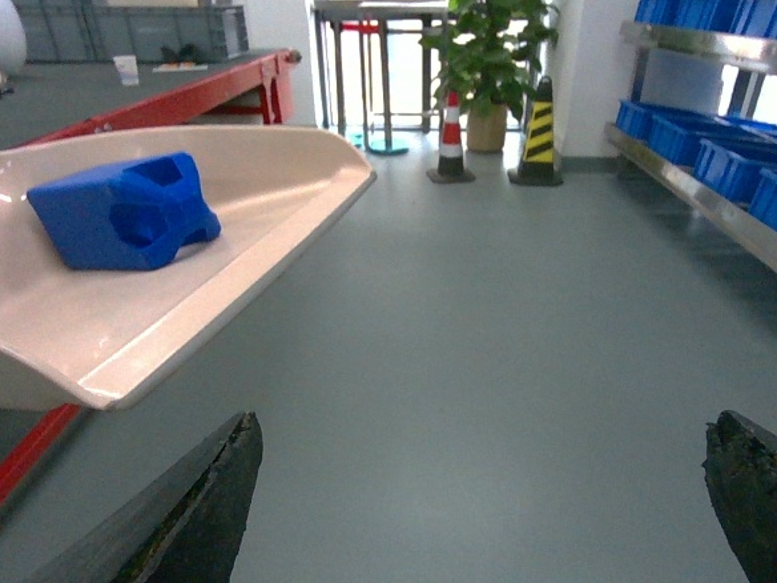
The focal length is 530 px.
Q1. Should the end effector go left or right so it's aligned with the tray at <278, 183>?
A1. Left

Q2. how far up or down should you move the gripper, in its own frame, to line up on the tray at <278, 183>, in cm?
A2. Down by 3.1cm

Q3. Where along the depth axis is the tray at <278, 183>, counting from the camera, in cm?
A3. Around 32.7cm

